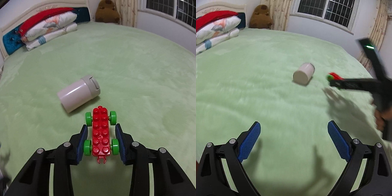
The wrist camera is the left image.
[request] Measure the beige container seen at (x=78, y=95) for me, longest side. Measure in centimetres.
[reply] Approximately 7.5 centimetres.
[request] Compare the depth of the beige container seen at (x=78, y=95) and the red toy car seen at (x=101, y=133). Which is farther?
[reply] The beige container.
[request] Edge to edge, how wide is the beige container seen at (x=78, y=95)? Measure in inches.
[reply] Approximately 1.7 inches.
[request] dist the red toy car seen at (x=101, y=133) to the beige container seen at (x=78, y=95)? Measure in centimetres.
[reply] Approximately 8.5 centimetres.
